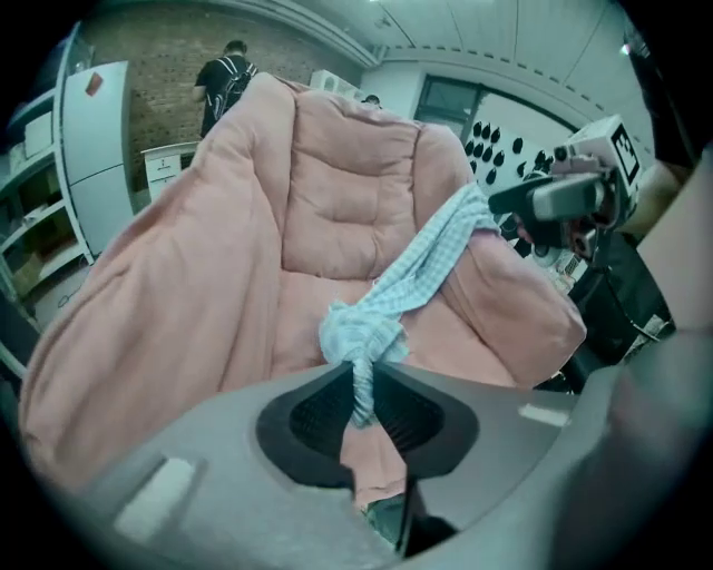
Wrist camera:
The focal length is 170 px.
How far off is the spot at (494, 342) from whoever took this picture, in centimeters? about 26.3 centimeters
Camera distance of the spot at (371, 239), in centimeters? about 46.0 centimeters
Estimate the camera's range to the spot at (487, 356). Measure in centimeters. about 26.2 centimeters
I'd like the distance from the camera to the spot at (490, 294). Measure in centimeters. about 27.9 centimeters
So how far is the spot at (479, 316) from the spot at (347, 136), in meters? about 0.540 meters
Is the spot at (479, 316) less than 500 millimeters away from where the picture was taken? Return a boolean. true
